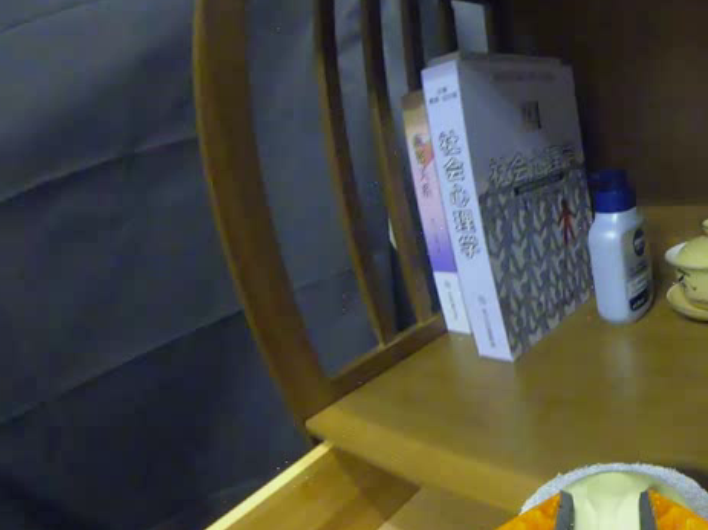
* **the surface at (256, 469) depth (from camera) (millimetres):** 946
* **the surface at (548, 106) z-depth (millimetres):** 378
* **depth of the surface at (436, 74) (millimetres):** 331
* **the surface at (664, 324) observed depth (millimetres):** 333
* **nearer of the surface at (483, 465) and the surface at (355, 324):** surface at (483, 465)
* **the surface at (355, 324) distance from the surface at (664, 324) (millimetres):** 744
